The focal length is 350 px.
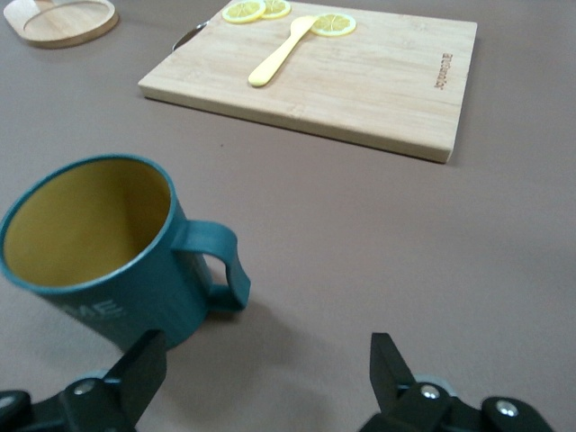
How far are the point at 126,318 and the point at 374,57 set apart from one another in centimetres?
35.7

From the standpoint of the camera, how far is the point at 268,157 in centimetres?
32.0

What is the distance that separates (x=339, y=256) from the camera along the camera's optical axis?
9.95 inches

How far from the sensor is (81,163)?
188 millimetres

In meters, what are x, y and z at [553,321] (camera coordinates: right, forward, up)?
(0.164, 0.216, -0.064)

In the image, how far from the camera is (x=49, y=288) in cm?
14.2

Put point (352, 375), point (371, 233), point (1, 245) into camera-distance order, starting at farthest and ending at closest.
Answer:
point (371, 233)
point (352, 375)
point (1, 245)

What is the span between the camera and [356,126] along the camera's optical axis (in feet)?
1.03

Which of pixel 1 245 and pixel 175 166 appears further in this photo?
pixel 175 166

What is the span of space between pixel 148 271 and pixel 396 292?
0.16 meters

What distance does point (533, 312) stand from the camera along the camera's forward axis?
22.0 cm

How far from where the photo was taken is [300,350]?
21.4 cm

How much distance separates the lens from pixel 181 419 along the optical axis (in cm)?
19.4

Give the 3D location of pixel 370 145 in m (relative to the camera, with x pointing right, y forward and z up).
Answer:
(0.073, 0.318, 0.068)

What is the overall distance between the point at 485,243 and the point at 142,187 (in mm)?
237

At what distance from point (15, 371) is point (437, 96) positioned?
397mm

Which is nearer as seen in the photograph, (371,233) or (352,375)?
(352,375)
